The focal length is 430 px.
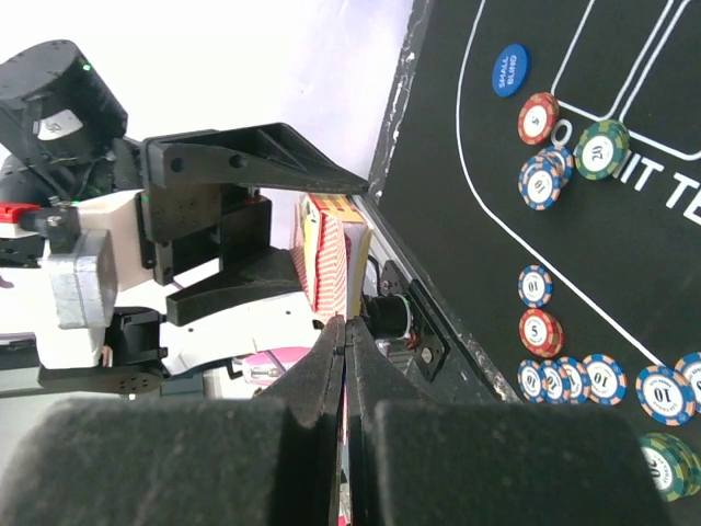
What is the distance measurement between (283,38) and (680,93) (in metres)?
0.53

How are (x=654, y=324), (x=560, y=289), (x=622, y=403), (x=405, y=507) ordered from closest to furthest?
(x=405, y=507), (x=654, y=324), (x=622, y=403), (x=560, y=289)

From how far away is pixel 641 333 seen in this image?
31.3 cm

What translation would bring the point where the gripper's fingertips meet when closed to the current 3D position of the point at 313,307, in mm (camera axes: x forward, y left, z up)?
(107, 21, -4)

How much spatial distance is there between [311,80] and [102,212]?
53.8cm

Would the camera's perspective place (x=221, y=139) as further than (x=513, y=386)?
No

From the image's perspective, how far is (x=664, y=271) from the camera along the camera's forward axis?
0.976 ft

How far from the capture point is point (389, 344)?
2.125 ft

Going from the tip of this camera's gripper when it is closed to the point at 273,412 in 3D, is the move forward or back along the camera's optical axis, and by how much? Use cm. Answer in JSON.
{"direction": "back", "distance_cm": 11.5}

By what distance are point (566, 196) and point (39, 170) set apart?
40.3 centimetres

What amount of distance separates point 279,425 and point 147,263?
256 mm

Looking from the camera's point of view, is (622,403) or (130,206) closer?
(130,206)

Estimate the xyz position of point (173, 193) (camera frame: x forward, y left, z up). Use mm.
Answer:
(243, 101, 42)

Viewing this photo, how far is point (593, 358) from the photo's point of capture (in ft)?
1.14

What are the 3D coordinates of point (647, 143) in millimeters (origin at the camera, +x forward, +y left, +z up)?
(307, -215, 90)

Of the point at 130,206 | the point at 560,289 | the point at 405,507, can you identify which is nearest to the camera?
the point at 405,507

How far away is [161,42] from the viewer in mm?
593

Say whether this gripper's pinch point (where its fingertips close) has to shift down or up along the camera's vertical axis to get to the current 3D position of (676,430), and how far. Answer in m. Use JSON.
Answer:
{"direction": "down", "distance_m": 0.092}

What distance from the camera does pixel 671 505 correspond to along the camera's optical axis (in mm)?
293

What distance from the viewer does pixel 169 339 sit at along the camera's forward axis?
0.52 meters

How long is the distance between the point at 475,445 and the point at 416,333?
58.7 centimetres

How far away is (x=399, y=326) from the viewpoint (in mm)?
603

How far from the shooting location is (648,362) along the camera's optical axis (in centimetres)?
30.9

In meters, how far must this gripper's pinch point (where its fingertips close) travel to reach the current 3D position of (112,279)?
0.16

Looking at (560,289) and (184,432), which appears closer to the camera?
(184,432)

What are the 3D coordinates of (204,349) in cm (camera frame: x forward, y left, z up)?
(51.7, 17.7, -9.9)

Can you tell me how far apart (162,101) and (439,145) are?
0.42 m
